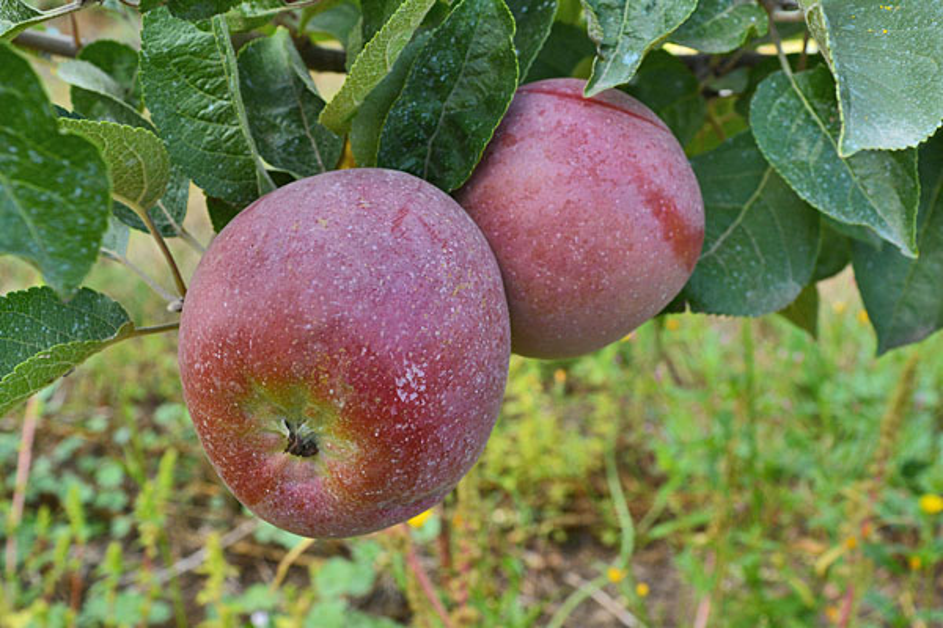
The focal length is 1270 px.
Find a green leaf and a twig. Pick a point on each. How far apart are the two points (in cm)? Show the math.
Green leaf: pixel (200, 105), depth ≈ 29.3 cm
Twig: pixel (159, 244), depth ≈ 30.8 cm
Offset across the image ≈ 3.4 cm
Depth offset = 30.8 - 29.3 = 1.5 cm
Total distance = √(offset across the image² + depth offset²) = √(3.4² + 1.5²) = 3.7 cm
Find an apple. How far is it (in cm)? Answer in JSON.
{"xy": [346, 352], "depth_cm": 26.4}
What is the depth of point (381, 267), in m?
0.269
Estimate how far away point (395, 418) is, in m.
0.267
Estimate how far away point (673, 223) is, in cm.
31.2
